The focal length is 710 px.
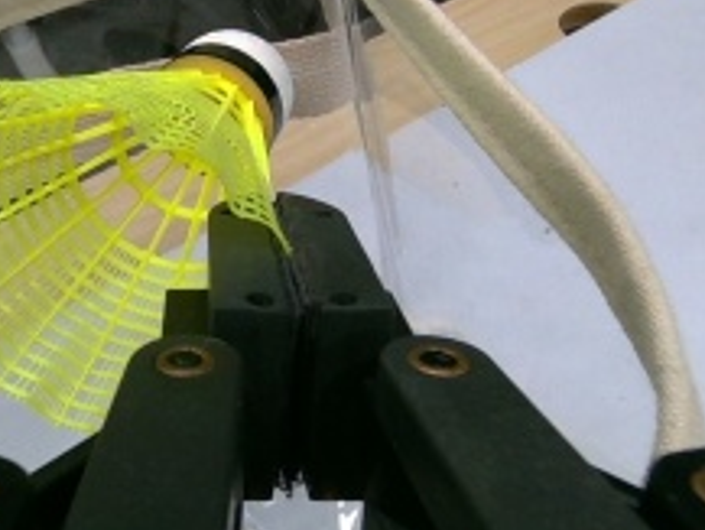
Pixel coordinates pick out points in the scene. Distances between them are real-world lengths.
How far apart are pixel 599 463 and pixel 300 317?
232mm

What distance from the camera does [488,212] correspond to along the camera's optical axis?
362 mm

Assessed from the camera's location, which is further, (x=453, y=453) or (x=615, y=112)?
(x=615, y=112)

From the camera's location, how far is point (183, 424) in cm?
6.4

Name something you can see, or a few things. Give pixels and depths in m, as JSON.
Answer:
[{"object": "yellow shuttlecock", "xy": [73, 229], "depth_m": 0.153}]

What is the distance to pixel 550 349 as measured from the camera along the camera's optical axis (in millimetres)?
316

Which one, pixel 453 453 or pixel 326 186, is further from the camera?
pixel 326 186

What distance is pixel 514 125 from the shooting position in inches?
4.27

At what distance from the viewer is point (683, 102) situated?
408 mm

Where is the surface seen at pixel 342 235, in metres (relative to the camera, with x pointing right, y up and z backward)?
(-0.002, 0.004, -0.106)

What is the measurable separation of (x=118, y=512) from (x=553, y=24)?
0.49 meters

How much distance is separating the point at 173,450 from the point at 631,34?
44.8 centimetres

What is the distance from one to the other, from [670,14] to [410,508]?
45.3cm

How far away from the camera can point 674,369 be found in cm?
8.0

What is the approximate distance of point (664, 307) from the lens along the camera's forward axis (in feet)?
0.29

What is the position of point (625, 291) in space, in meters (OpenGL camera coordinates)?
(0.033, -0.003, -0.094)

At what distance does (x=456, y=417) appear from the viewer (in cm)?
6.8

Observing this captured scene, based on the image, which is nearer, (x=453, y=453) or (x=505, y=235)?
(x=453, y=453)
